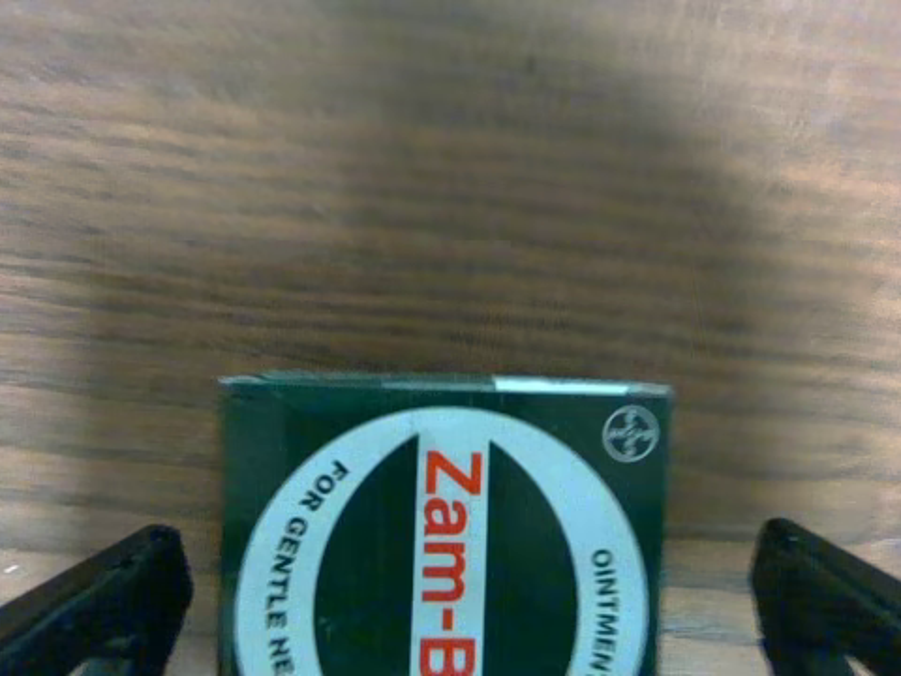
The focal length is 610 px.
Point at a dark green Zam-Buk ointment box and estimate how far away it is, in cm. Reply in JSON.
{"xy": [443, 543], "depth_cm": 8.2}
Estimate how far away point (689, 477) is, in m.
0.113
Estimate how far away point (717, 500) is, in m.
0.113
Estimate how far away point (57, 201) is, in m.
0.108
